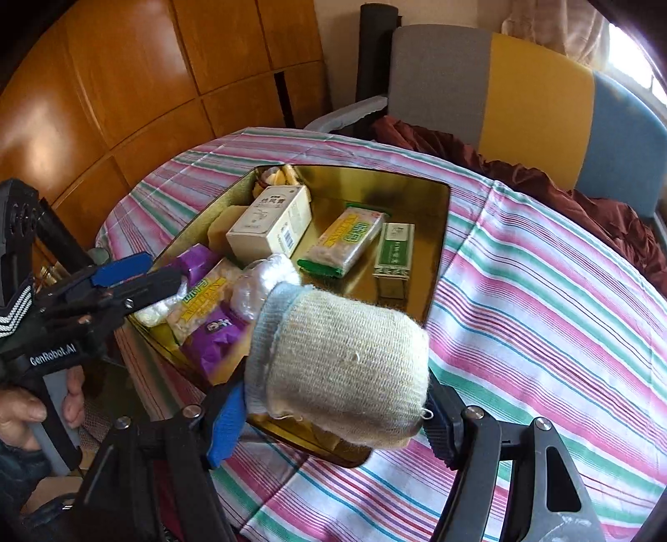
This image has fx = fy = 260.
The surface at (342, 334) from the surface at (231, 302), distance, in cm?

roughly 15.7 centimeters

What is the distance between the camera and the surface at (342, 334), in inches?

roughly 3.6 inches

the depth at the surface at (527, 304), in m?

roughly 0.203 meters

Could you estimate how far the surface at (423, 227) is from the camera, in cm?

roughly 28.4 centimeters

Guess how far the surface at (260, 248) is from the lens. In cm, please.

roughly 24.1 centimeters

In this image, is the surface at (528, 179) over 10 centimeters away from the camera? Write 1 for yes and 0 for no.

1

